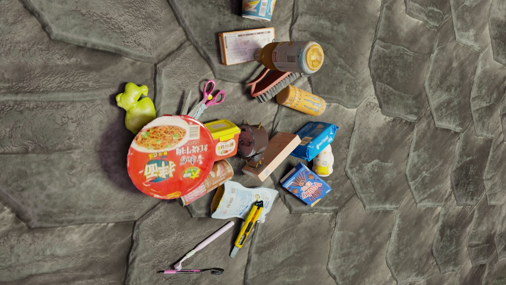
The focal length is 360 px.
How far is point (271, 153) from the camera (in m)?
0.952
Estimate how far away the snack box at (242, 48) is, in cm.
89.4
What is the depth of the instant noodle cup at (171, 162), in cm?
79.1
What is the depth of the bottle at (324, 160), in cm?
109.8
